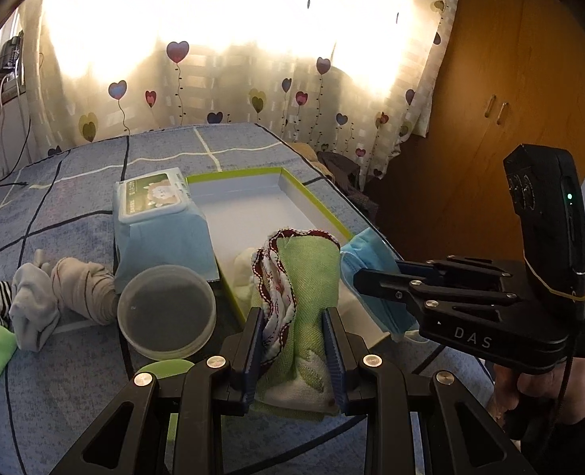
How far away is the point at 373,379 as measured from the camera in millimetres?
68

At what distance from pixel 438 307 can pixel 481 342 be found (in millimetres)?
29

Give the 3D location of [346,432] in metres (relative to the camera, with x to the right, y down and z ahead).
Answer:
(0.043, 0.153, 0.144)

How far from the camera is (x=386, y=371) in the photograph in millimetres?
68

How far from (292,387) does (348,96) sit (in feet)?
3.015

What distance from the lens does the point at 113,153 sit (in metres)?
0.377

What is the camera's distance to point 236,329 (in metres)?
0.196

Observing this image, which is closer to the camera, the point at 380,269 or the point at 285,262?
the point at 285,262

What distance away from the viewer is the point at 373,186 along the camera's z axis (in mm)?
1098

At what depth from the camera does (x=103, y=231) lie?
232 mm

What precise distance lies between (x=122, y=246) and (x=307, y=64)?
2.473 ft

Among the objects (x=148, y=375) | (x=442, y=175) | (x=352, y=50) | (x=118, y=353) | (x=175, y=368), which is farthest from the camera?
(x=442, y=175)

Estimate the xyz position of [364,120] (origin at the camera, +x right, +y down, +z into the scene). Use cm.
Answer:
(27.3, -44.5, 82.7)

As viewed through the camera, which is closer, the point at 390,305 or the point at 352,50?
the point at 390,305

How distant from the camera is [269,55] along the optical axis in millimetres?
538

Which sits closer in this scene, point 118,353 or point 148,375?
point 148,375

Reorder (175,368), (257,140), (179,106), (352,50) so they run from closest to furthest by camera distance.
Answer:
1. (175,368)
2. (257,140)
3. (179,106)
4. (352,50)

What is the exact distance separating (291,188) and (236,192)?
0.081 metres

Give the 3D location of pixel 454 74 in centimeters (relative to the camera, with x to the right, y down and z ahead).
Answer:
(61.3, -63.2, 61.9)

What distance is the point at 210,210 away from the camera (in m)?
0.305

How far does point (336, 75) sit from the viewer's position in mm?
716

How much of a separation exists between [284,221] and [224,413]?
27.4cm

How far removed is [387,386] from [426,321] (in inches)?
2.23
